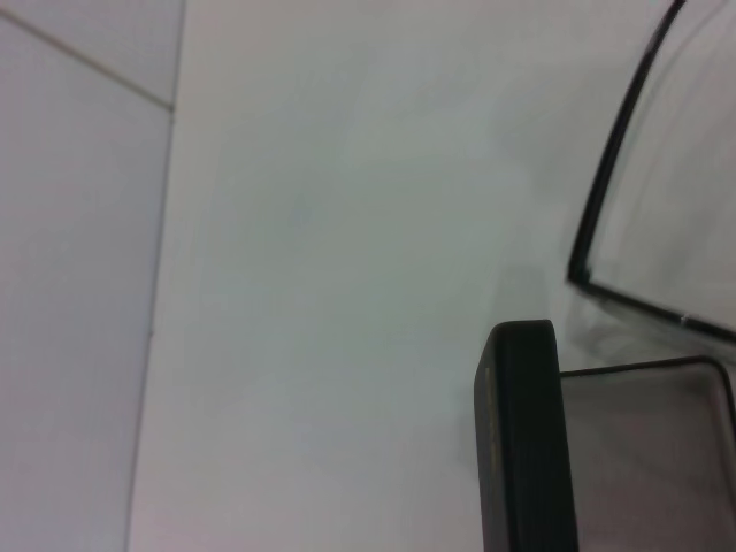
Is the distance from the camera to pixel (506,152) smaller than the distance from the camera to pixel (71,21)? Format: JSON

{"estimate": true}

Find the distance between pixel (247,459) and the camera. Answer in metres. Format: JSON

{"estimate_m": 0.357}

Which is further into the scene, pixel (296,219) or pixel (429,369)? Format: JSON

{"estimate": "pixel (296,219)"}

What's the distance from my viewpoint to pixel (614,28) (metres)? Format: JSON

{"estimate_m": 0.301}

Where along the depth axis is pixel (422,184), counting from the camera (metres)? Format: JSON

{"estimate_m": 0.338}

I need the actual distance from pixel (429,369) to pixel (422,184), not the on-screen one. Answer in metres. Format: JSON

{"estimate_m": 0.090}

